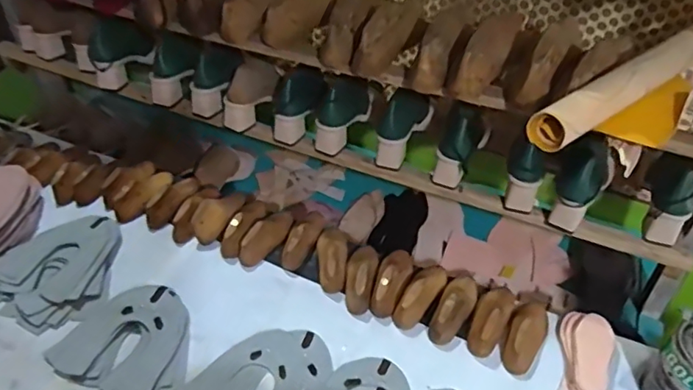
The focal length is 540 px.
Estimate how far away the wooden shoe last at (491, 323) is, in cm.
83.0
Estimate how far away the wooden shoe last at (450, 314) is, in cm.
84.1
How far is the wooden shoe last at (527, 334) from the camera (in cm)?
80.7
